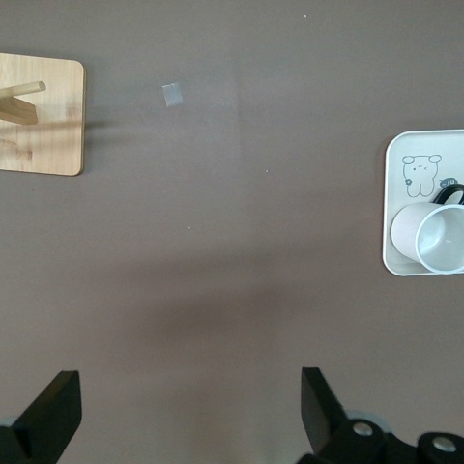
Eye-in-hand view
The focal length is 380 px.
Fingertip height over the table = 0.412m
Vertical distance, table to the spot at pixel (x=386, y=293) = 0.000m
